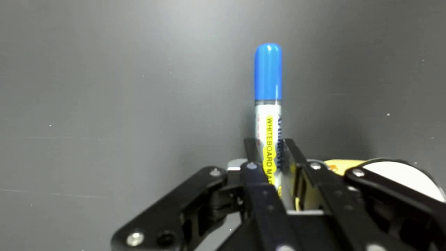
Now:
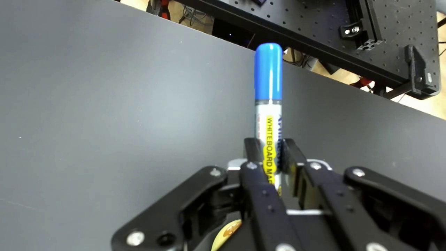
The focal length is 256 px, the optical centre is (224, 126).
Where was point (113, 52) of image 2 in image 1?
out of view
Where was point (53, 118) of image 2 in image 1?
[75, 95]
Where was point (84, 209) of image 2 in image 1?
[143, 187]
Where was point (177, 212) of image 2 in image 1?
on the gripper
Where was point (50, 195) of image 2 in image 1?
[103, 180]
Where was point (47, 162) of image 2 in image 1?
[87, 146]
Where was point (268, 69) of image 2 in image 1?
moved
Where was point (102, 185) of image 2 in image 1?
[153, 157]
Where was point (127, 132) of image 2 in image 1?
[161, 90]
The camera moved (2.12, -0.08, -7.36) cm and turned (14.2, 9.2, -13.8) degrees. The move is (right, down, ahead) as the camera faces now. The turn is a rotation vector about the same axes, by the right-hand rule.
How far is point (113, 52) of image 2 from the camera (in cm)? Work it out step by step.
In image 1: out of view, so can't triangulate
Depth by eye ~ 36.1 cm
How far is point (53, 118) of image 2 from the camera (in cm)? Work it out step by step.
In image 1: (75, 95)
Lens distortion: small
Corrected for the turn = (75, 95) rotated by (-14.2, -9.2, 13.8) degrees = (23, 115)
Parallax in x = 23 - 53 = -30 px
Pixels from centre = 23 - 224 = -201 px
Depth = (focal length * move right - pixels from centre * move ahead) / parallax = (256 * 2.12 - (-201) * (-7.36)) / (-30) = (542.72 - 1479.36) / (-30) = -936.64 / (-30) = 31.2 cm
